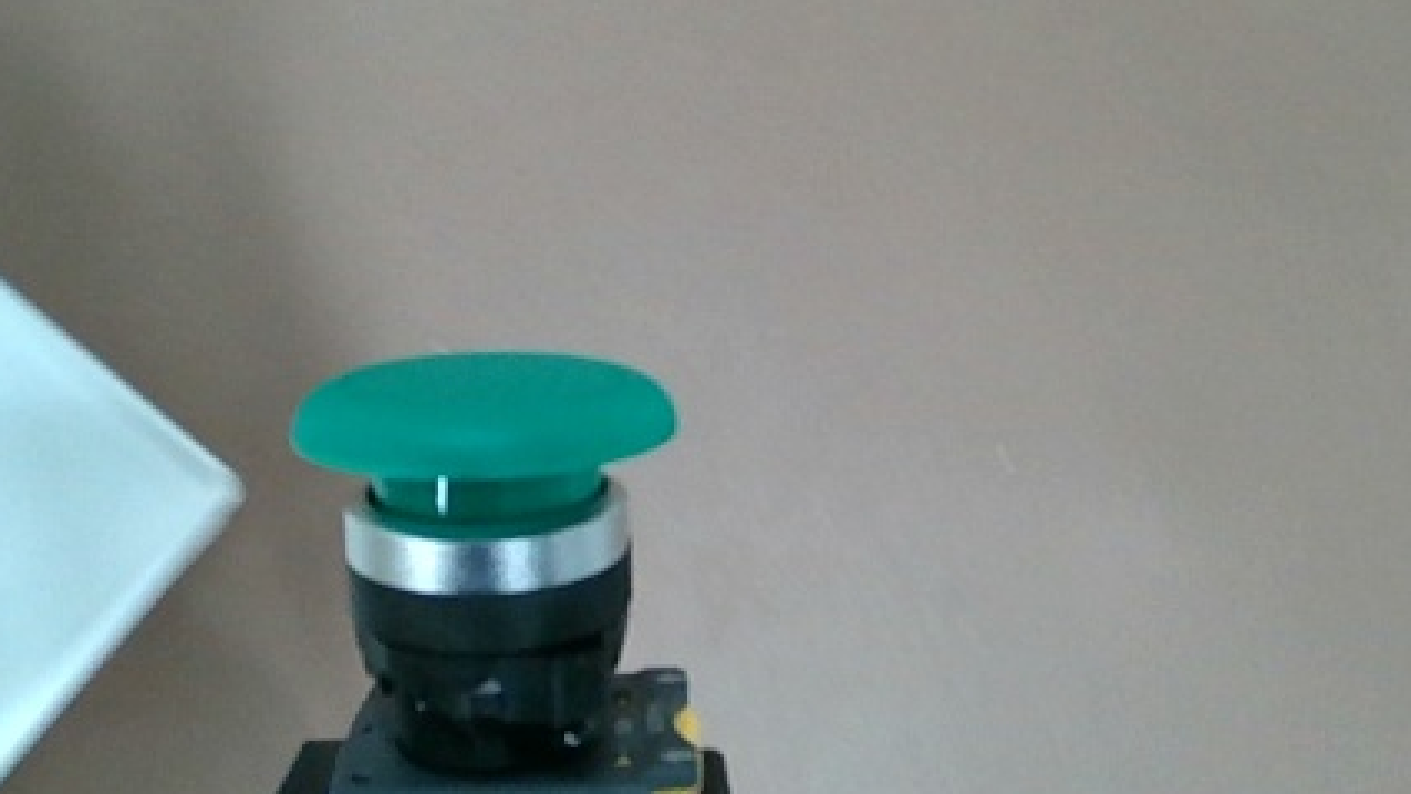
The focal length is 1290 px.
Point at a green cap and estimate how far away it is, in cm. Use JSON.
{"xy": [473, 443], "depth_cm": 12.3}
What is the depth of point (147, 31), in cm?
35.9
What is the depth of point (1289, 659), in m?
0.37
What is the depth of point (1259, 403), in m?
0.38
